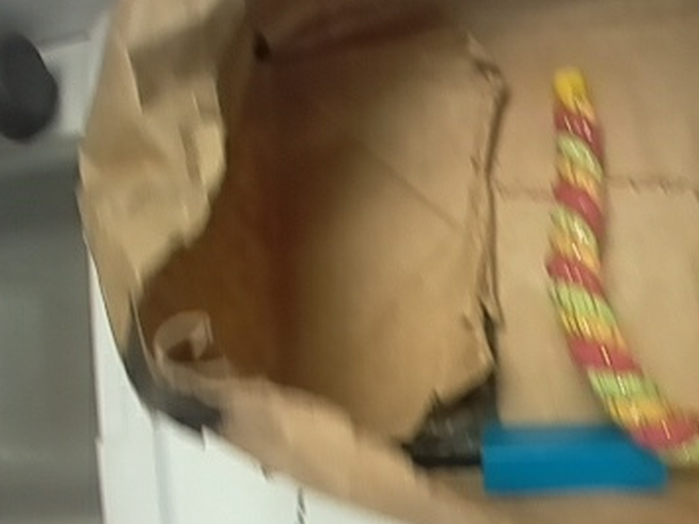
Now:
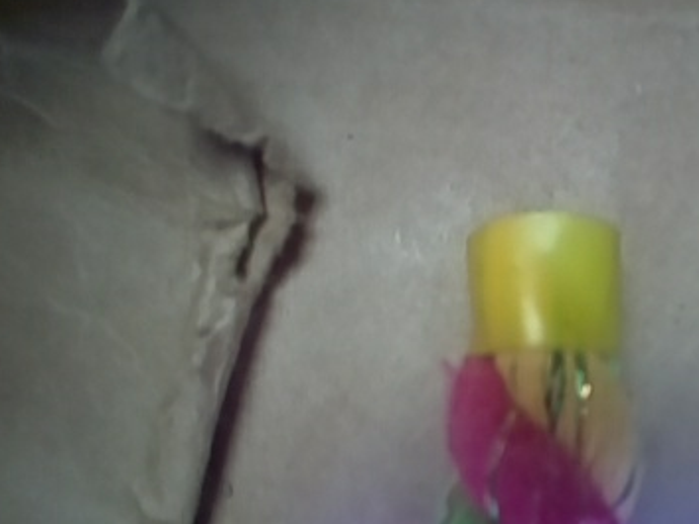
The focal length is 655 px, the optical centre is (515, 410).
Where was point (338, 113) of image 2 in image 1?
[504, 60]
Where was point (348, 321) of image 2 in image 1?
[517, 112]
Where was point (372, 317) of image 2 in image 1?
[523, 110]
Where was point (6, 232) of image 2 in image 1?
[423, 105]
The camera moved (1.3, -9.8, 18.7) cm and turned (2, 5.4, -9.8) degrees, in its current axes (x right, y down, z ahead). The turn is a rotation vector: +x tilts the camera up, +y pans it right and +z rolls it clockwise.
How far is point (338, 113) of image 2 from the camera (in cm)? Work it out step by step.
In image 1: (504, 60)
Lens distortion: too large to triangulate
Depth by eye ~ 6.8 cm
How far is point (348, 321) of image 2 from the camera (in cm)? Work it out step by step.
In image 1: (517, 112)
Lens distortion: small
Without the rotation = (517, 112) rotated by (-2, -5.4, 9.8) degrees = (504, 138)
Shift in y = 138 - 321 = -183 px
Pixels from centre = 138 - 410 = -272 px
Depth = (focal length * move down - pixels from centre * move ahead) / shift = (655 * (-9.8) - (-272) * 18.7) / (-183) = (-6419 - (-5086.4)) / (-183) = -1332.6 / (-183) = 7.3 cm
